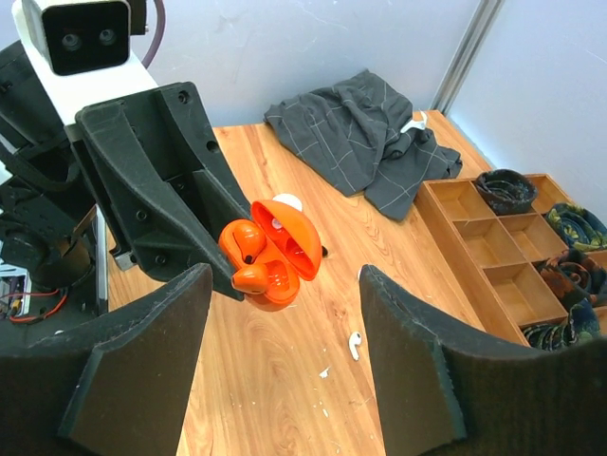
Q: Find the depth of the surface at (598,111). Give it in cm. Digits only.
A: 57.5
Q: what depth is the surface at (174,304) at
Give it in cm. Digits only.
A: 10.6
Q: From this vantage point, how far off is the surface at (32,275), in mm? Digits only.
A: 409
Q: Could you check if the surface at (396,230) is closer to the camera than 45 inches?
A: yep
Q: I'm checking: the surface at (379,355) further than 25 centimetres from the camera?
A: nope
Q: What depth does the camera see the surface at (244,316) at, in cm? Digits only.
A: 45.8
